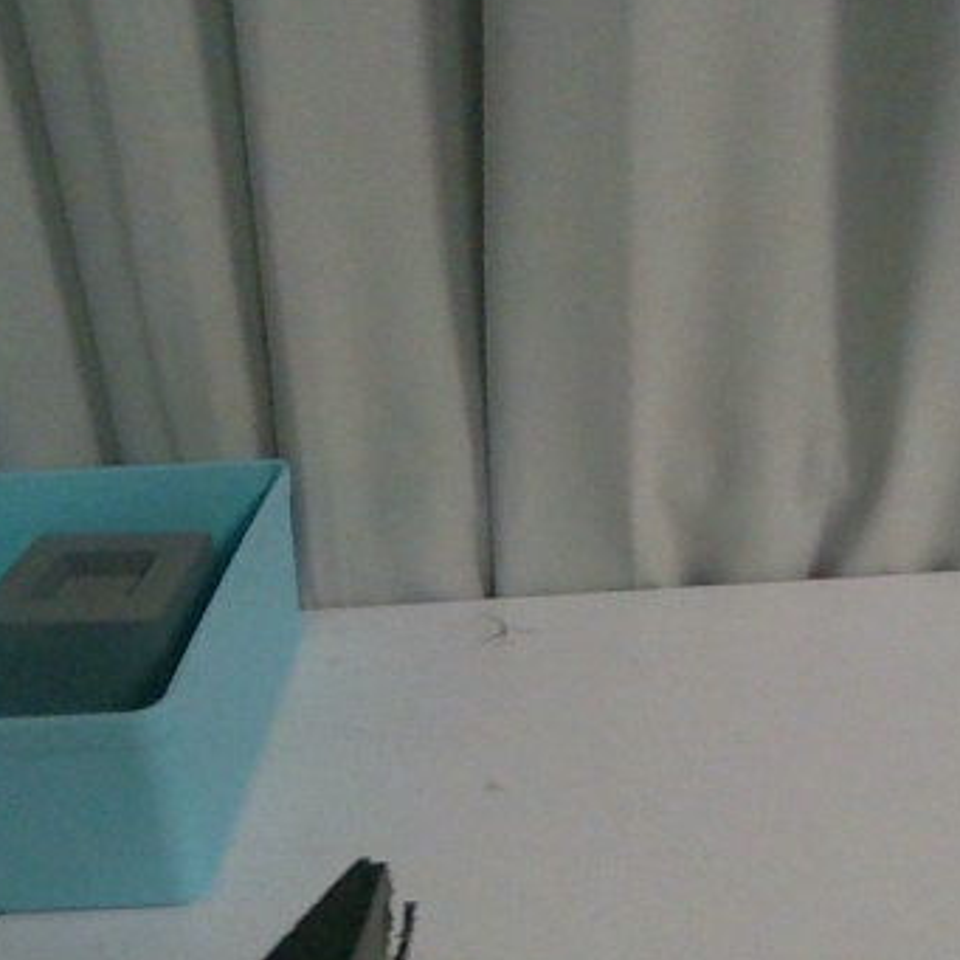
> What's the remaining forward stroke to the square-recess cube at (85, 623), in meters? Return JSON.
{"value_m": 0.346}
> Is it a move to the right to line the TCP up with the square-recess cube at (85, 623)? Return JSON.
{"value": false}
